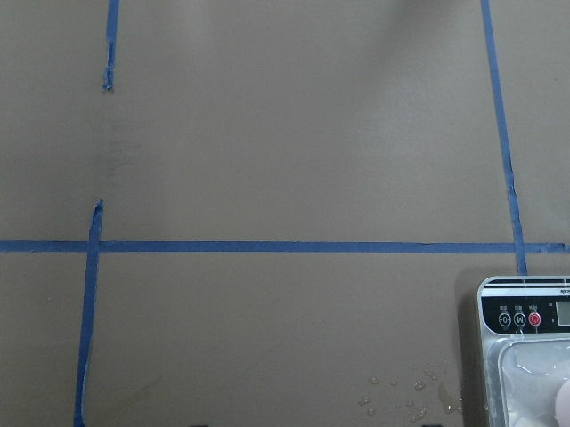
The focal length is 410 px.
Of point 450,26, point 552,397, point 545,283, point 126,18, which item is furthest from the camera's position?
point 450,26

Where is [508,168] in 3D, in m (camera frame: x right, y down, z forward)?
(0.229, -0.049, 0.424)

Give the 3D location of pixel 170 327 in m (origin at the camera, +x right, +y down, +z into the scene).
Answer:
(-0.098, 0.096, 0.353)

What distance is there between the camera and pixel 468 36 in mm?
450

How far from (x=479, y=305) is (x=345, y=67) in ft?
0.87

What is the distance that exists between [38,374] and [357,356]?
26.6cm

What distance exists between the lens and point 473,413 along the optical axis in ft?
1.21

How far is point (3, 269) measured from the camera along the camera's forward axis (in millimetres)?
346

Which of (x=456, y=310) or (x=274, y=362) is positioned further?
(x=456, y=310)

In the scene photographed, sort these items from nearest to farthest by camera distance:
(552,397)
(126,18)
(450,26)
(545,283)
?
(552,397)
(545,283)
(126,18)
(450,26)

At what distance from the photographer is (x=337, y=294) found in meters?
0.38

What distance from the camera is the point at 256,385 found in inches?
13.87

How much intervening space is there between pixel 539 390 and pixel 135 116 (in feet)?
1.41

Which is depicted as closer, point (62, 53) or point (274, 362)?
point (274, 362)

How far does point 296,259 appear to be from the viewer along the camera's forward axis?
378 mm

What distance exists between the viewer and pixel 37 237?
355 millimetres

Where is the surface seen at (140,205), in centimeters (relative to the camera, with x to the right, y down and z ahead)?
(-13.0, -1.0, 37.1)

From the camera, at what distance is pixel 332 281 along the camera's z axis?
378 mm

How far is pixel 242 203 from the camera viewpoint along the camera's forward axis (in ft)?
1.26

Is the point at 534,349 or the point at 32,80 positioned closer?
the point at 534,349

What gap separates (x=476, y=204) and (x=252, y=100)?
24.3 cm

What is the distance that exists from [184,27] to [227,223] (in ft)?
0.67

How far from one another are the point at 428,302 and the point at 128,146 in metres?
0.31
